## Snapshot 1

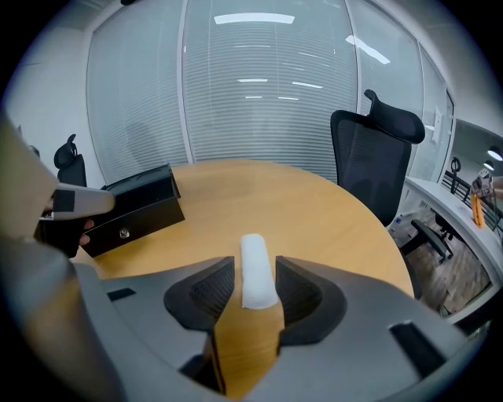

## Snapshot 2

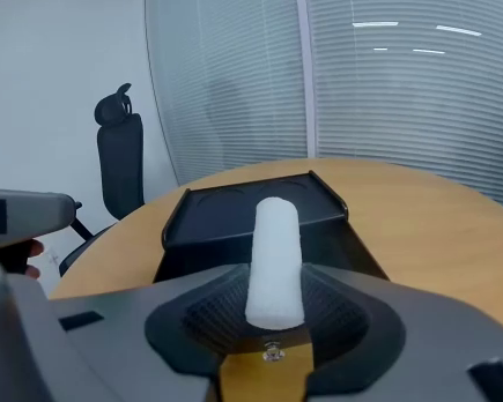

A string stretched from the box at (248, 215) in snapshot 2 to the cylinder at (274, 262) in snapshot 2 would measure 5.0 in.
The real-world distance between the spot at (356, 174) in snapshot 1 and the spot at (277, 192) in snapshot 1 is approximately 14.3 in.
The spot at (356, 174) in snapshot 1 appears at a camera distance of 15.1 in.
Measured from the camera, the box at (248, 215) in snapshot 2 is 9.1 in away.
